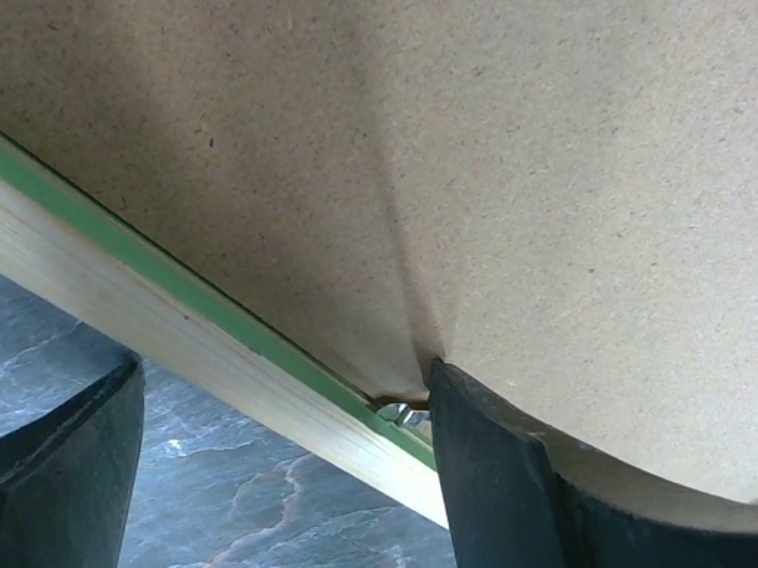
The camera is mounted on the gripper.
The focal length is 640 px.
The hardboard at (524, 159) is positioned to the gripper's right.
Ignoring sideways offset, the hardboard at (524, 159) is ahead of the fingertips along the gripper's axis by 1.8 centimetres.
